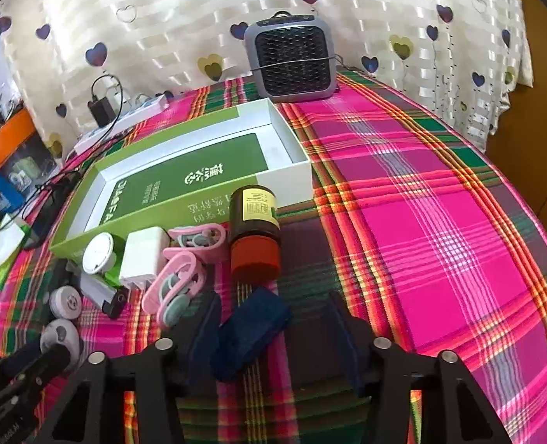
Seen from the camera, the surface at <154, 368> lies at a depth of 59 mm.
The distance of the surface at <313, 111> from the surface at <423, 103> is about 514 mm.
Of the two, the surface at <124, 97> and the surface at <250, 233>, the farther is the surface at <124, 97>.
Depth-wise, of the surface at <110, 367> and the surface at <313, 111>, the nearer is the surface at <110, 367>.
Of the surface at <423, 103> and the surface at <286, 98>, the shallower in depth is the surface at <286, 98>.
